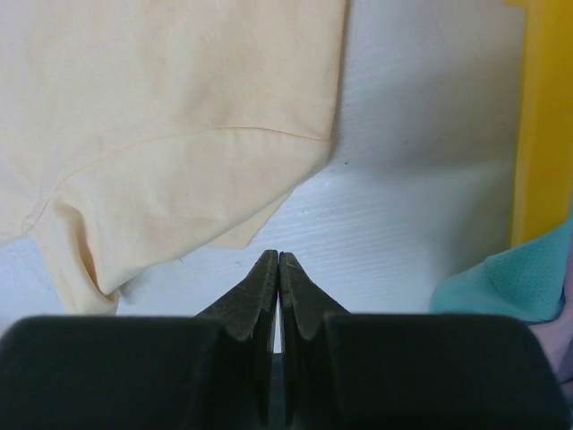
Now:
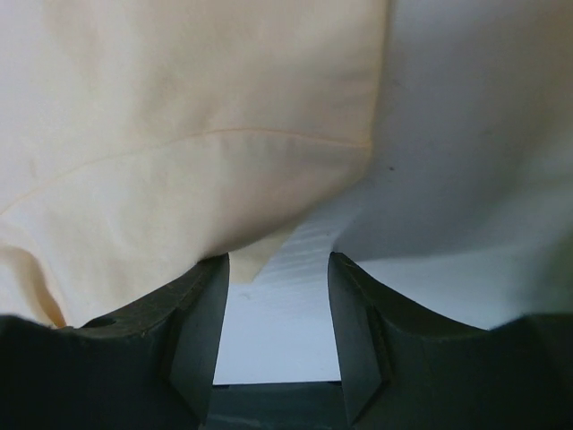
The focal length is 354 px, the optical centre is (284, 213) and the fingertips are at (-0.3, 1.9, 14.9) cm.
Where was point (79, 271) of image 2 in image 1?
[120, 221]
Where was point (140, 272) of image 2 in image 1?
[164, 225]
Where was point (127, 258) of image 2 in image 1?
[156, 213]
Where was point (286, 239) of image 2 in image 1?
[273, 214]
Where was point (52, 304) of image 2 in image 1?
[88, 255]
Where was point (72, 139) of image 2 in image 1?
[134, 125]
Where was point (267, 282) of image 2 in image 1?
[254, 252]
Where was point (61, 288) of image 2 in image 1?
[101, 236]
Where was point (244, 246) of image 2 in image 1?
[244, 218]
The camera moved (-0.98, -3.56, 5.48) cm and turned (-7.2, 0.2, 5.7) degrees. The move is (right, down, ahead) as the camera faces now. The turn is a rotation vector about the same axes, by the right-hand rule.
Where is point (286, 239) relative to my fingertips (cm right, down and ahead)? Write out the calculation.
Match in image 1: (273, 214)
Lens distortion: small
With the camera's turn undone = (273, 214) rotated by (7.2, -0.2, -5.7) degrees = (270, 171)
Disparity in y = 171 − 239 = -68 px
Pixels from centre = 171 − 213 = -42 px
Depth = (focal length × move down − pixels from centre × move ahead) ÷ disparity = (354 × (-3.56) − (-42) × 5.48) ÷ (-68) = (-1260.24 − (-230.16)) ÷ (-68) = -1030.08 ÷ (-68) = 15.1 cm
Right of the camera = (x − centre x) × depth ÷ focal length = (286 − 284) × 15.1 ÷ 354 = 0.1 cm
Down from the camera = (y − centre y) × depth ÷ focal length = (239 − 213) × 15.1 ÷ 354 = 1.1 cm
Offset = (right, down, depth) − fingertips = (0.1, 1.1, 15.1) − (-0.3, 1.9, 14.9) = (0.4, -0.8, 0.2) cm
If I closed now, would that point be between the fingertips? maybe
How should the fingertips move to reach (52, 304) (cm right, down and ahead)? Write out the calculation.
Match in image 1: (88, 255)
Lens distortion: small
With the camera's turn undone = (88, 255) rotated by (7.2, -0.2, -5.7) degrees = (91, 230)
Disparity in y = 230 − 304 = -74 px
Pixels from centre = 230 − 213 = 17 px
Depth = (focal length × move down − pixels from centre × move ahead) ÷ disparity = (354 × (-3.56) − 17 × 5.48) ÷ (-74) = (-1260.24 − 93.16) ÷ (-74) = -1353.4 ÷ (-74) = 18.3 cm
Right of the camera ≈ -12.2 cm
Down from the camera ≈ 4.7 cm
Offset = (right, down, depth) − fingertips = (-12.2, 4.7, 18.3) − (-0.3, 1.9, 14.9) = (-11.9, 2.8, 3.4) cm
If I closed now, would that point be between the fingertips? no
